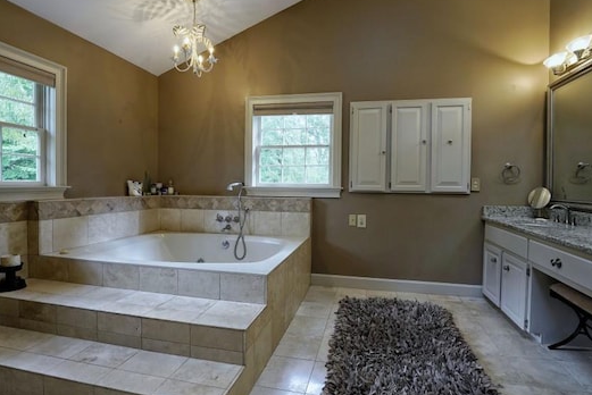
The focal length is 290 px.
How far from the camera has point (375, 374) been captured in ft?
5.29

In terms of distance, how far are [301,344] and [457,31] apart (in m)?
3.05

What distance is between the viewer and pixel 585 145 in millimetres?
2110

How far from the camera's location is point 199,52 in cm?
320

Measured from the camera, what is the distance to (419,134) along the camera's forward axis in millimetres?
2704

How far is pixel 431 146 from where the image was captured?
8.82ft

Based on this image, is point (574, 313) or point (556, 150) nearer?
point (574, 313)

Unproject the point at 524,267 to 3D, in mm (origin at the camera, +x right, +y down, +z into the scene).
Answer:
(1608, 487, 1968)

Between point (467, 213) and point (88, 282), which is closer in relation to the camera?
point (88, 282)

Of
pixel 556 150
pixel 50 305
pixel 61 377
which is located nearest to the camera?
pixel 61 377

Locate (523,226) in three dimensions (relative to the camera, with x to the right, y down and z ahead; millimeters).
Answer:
(1660, 208, 2033)

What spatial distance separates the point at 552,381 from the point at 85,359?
8.26ft

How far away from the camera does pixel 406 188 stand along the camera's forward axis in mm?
2764

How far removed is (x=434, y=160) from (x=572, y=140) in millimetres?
1036

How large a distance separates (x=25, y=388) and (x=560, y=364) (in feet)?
9.64

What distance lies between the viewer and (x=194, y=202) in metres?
3.22

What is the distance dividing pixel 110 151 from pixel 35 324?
5.15 ft

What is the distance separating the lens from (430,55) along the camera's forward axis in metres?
2.68

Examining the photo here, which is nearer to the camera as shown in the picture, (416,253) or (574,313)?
(574,313)

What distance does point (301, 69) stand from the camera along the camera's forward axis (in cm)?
294

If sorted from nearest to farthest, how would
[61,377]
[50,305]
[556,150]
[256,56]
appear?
1. [61,377]
2. [50,305]
3. [556,150]
4. [256,56]

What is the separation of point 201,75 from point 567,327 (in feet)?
12.7

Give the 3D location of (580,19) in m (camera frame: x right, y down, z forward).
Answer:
(2.28, -1.43, 2.16)
